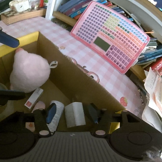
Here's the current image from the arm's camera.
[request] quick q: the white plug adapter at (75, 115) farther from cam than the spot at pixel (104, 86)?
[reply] no
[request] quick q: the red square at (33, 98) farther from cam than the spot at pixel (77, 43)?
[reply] no
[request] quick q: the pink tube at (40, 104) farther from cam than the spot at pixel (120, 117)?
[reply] yes
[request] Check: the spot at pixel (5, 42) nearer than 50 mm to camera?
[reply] no
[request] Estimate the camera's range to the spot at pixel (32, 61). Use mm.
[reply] 151 mm
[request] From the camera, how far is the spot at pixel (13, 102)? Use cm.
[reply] 18.3 cm
